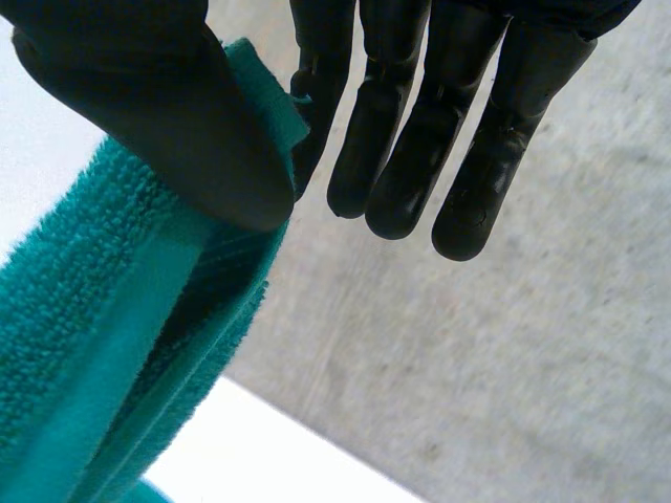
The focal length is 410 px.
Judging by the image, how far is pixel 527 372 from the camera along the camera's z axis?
575 mm

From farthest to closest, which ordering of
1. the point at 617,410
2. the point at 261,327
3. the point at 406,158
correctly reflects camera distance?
the point at 261,327 → the point at 617,410 → the point at 406,158

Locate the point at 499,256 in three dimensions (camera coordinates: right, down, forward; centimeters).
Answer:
(24.5, 1.2, 60.2)

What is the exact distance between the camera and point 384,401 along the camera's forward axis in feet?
2.12

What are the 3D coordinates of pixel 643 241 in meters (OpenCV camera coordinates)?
(0.408, -0.009, 0.536)

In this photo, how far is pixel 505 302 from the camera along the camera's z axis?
23.38 inches

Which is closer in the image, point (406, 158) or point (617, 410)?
point (406, 158)

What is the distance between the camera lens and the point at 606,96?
1.855ft

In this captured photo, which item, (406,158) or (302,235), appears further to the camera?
(302,235)

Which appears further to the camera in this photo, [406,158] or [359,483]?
[359,483]

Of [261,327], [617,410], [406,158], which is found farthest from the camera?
[261,327]

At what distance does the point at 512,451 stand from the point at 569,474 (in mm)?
73

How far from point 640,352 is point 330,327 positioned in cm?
43.2

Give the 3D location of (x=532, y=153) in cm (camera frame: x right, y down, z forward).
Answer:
(29.1, -13.7, 59.7)

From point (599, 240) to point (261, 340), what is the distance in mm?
551

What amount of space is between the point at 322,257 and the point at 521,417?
1.257 ft

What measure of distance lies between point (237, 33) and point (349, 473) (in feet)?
2.70

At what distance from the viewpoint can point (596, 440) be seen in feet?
1.76

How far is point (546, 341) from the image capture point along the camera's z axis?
0.57 metres

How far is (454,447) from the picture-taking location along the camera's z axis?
60.3 centimetres

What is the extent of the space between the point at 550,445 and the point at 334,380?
1.058ft

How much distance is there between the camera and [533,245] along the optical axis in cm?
58.6

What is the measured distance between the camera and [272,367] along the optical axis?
728mm
